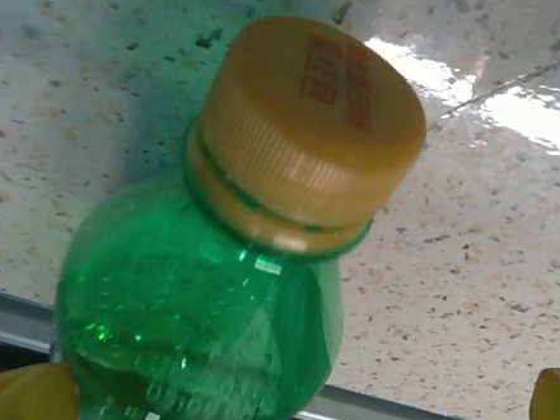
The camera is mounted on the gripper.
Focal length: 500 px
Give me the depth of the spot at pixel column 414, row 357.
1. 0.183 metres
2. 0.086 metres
1
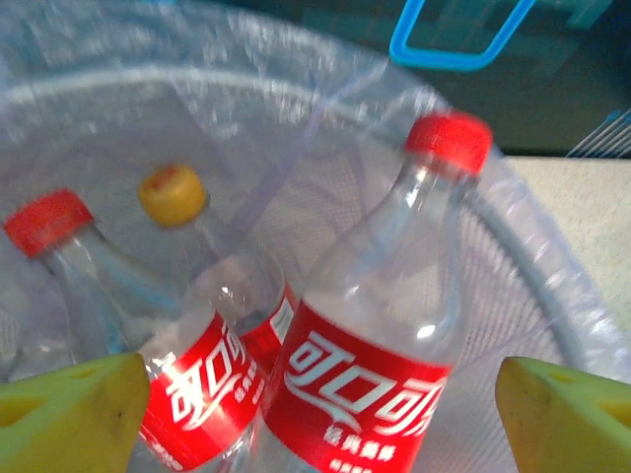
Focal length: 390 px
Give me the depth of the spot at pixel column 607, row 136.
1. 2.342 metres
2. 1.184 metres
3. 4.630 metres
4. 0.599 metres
4
